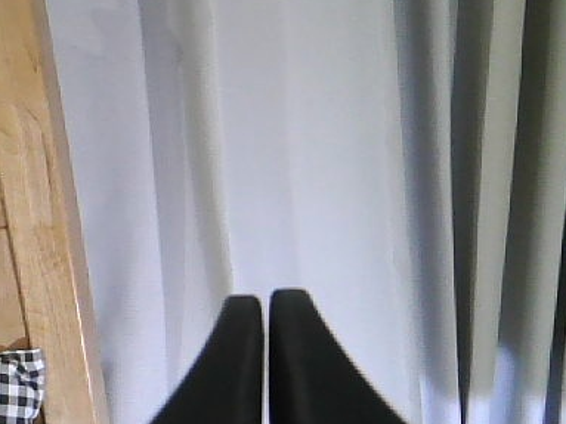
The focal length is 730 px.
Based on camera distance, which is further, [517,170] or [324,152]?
[517,170]

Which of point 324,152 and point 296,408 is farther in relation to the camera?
point 324,152

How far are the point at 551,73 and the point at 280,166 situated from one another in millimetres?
389

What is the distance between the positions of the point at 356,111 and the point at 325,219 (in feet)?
0.459

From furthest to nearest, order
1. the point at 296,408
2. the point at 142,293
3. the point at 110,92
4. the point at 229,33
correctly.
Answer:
the point at 142,293
the point at 110,92
the point at 229,33
the point at 296,408

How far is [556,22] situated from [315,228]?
1.344 ft

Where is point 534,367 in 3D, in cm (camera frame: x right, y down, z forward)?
(37.7, 23.1, 114.2)

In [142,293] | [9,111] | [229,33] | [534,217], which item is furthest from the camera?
[534,217]

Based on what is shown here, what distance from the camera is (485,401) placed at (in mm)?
1146

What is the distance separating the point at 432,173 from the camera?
1.000 metres

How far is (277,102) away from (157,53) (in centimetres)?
15.4

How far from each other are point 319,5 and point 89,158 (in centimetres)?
33.4

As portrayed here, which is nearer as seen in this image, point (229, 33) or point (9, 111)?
point (9, 111)

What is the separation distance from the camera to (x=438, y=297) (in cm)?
106.6

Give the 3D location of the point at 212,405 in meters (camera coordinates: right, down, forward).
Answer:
(-0.008, 0.022, 0.086)

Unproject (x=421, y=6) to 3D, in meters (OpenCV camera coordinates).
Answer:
(0.176, -0.260, 0.921)

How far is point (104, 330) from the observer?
3.079ft

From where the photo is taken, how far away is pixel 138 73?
2.863ft

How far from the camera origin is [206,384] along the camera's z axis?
90 mm

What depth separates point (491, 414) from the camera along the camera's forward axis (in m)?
1.189

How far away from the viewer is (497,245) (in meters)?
1.052

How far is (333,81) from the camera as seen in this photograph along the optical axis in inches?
34.21
